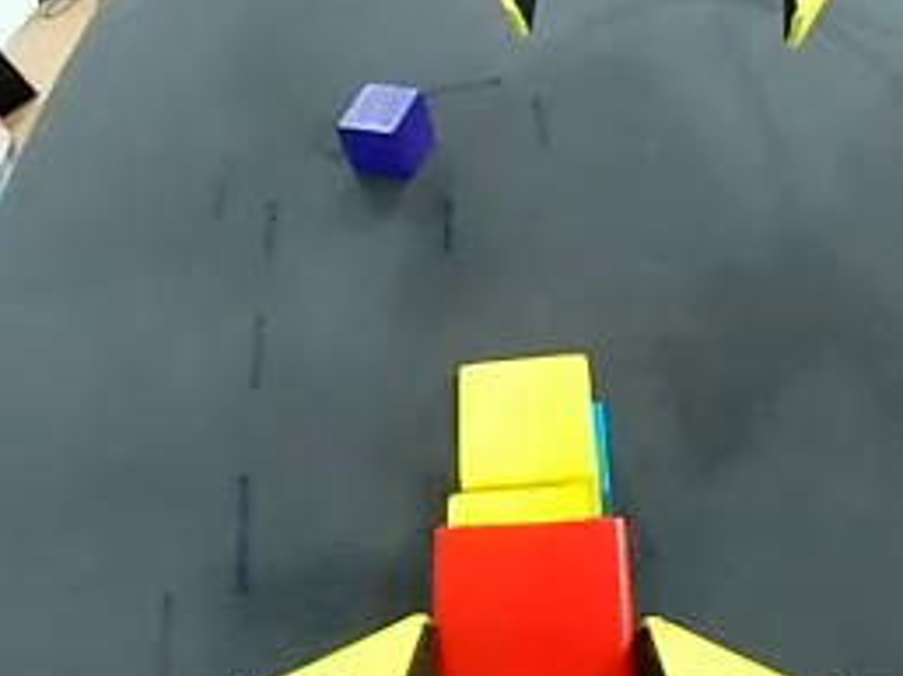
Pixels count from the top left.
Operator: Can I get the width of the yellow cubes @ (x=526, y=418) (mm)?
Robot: 30mm
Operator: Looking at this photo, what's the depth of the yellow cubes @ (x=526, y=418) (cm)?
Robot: 16.5cm
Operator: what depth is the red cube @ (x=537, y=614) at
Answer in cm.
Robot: 10.7cm
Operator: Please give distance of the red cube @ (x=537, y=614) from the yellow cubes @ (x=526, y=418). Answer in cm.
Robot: 6.3cm
